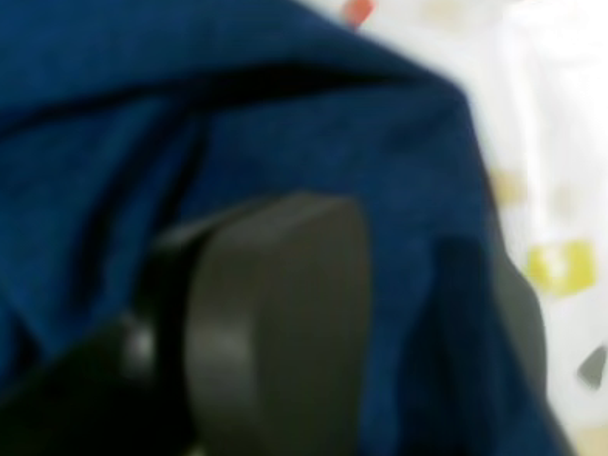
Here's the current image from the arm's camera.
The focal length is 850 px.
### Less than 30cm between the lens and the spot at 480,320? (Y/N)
Y

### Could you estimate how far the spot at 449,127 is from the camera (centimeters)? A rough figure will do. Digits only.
15

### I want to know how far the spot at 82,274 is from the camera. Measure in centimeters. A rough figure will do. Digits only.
16

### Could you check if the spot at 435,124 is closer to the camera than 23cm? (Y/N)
Y

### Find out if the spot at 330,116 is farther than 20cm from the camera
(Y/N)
N

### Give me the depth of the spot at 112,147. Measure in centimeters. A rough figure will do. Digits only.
15

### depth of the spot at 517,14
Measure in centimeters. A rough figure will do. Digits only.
15

